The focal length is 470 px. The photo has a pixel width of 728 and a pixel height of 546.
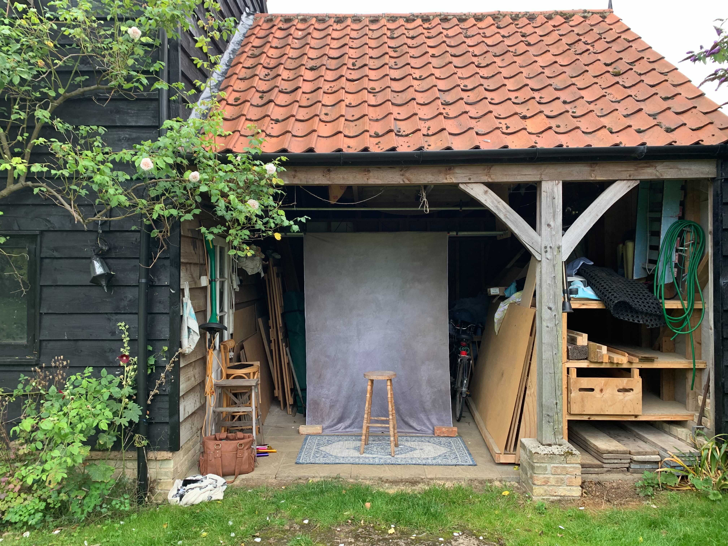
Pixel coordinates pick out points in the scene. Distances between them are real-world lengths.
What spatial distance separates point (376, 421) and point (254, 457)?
161 cm

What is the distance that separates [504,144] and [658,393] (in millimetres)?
3116

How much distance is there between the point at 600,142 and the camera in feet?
12.6

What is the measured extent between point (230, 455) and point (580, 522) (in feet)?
9.22

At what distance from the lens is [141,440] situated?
3.66 m

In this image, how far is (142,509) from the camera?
3562 mm

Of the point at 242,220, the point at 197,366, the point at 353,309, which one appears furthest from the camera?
the point at 353,309

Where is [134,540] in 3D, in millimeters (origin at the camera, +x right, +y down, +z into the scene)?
(-1532, 1790, 3162)

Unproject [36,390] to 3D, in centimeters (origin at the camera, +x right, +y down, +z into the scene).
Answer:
(-255, 91, 368)

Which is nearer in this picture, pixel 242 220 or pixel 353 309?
pixel 242 220

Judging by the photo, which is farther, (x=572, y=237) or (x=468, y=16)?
(x=468, y=16)

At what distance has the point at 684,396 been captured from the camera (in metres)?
4.40

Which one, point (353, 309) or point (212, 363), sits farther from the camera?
point (353, 309)

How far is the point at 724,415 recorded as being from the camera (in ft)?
12.8

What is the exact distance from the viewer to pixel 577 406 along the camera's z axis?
13.6 ft

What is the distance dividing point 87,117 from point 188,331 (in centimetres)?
191

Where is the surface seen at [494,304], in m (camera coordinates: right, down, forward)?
(1.69, 0.40, 6.14)

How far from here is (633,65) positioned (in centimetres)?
495

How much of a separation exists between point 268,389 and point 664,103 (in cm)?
542

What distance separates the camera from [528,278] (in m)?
4.67

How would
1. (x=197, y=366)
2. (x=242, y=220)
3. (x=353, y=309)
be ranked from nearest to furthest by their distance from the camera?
(x=242, y=220)
(x=197, y=366)
(x=353, y=309)

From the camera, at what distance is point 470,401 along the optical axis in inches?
245

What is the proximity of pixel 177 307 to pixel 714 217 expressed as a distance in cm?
446
